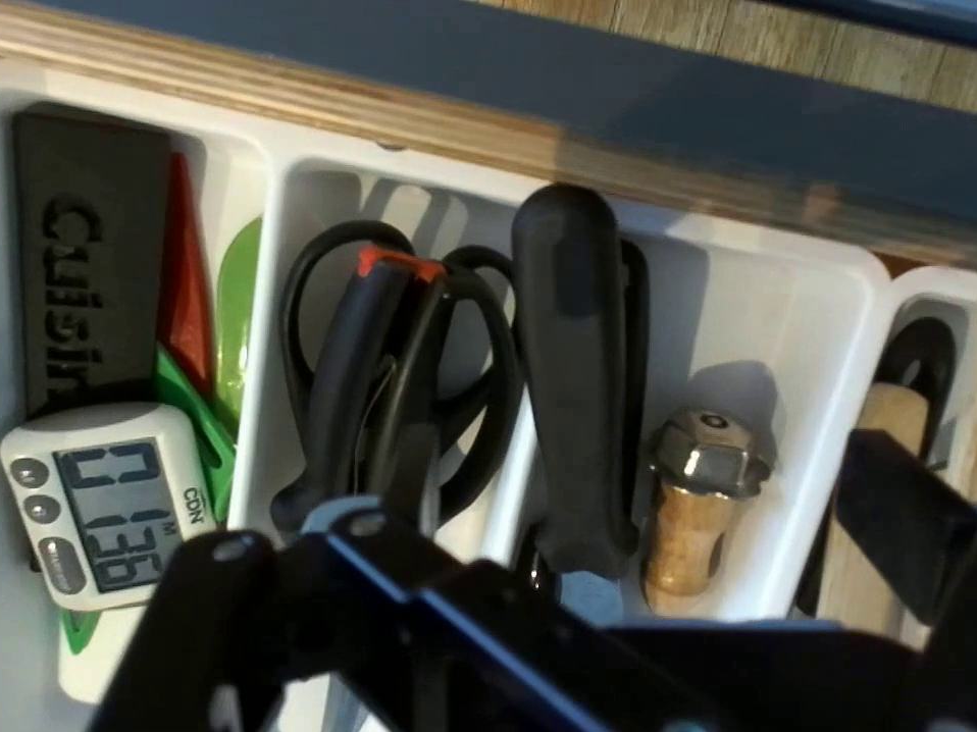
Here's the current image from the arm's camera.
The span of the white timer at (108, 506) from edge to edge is 6 centimetres.
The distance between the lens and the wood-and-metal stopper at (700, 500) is 25 centimetres.
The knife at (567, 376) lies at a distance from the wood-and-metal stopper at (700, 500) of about 7 centimetres.
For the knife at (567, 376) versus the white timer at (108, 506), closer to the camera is the knife.
